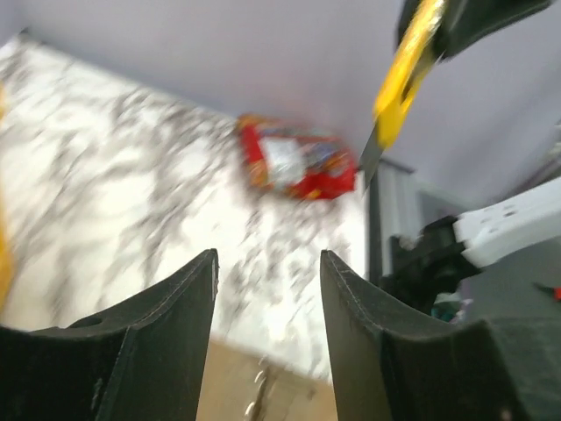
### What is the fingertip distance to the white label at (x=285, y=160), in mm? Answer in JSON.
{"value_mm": 427}

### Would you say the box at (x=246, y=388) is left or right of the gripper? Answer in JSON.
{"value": "left"}

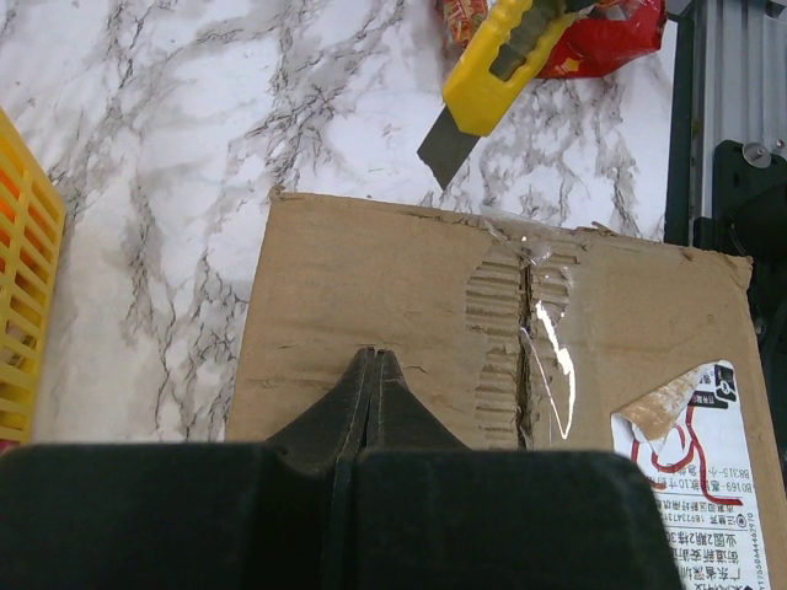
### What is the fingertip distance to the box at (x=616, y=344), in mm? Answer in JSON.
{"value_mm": 87}

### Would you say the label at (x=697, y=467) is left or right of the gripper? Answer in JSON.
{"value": "right"}

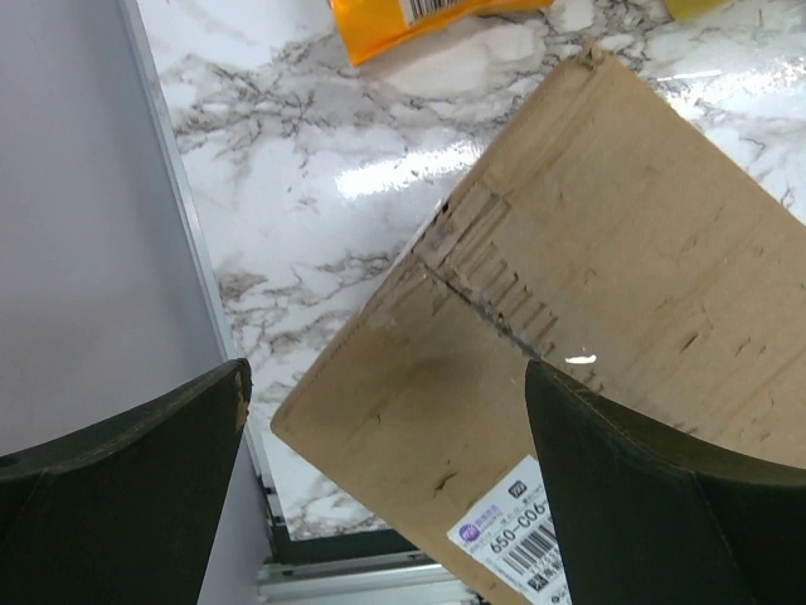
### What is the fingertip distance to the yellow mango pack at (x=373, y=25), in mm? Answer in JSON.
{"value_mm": 228}

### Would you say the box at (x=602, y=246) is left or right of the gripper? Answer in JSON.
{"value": "right"}

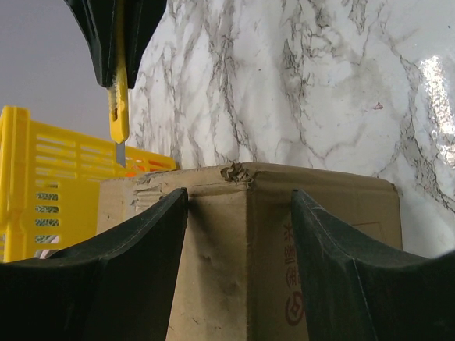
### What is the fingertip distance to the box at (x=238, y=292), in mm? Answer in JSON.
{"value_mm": 43}

